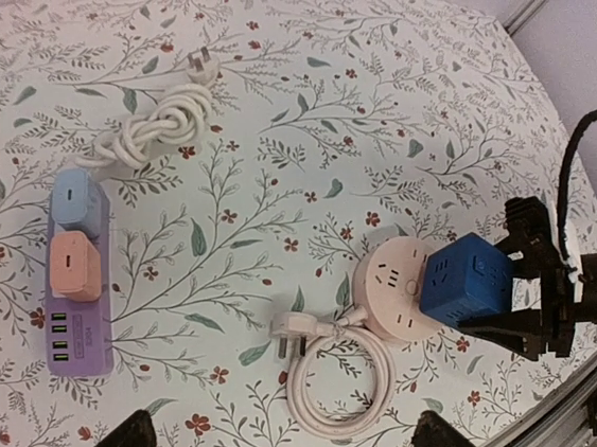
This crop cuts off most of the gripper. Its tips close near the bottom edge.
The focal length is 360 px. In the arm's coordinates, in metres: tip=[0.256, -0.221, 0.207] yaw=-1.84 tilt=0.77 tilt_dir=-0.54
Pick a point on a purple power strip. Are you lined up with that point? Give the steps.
Purple power strip: pixel (78, 336)
Spot straight below the gripper: (222, 383)
Error right in the image ≈ -0.114 m
Error up in the image ≈ 0.030 m
Image right, in the arm's axes = (cos(yaw), sin(yaw)) = (cos(-1.84), sin(-1.84)) = (-0.266, -0.964)
Image up, in the arm's axes = (-sin(yaw), cos(yaw)) = (0.964, -0.266)
Move = error right * image right + error up * image up = -0.114 * (-0.266, -0.964) + 0.030 * (0.964, -0.266) = (0.059, 0.102) m
Target = tip + move = (0.256, -0.221) + (0.059, 0.102) = (0.315, -0.119) m
Length of the move = sqrt(0.059^2 + 0.102^2) = 0.118 m
Lined up (within 0.02 m)? 0.118 >= 0.02, so no
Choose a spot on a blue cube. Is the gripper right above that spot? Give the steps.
Blue cube: pixel (470, 274)
Spot straight below the gripper: (222, 383)
Error right in the image ≈ 0.175 m
Error up in the image ≈ 0.080 m
Image right, in the arm's axes = (cos(yaw), sin(yaw)) = (cos(-1.84), sin(-1.84)) = (-0.266, -0.964)
Image up, in the arm's axes = (-sin(yaw), cos(yaw)) = (0.964, -0.266)
Move = error right * image right + error up * image up = 0.175 * (-0.266, -0.964) + 0.080 * (0.964, -0.266) = (0.031, -0.190) m
Target = tip + move = (0.256, -0.221) + (0.031, -0.190) = (0.287, -0.411) m
Length of the move = sqrt(0.031^2 + (-0.190)^2) = 0.193 m
Lined up (within 0.02 m)? 0.193 >= 0.02, so no
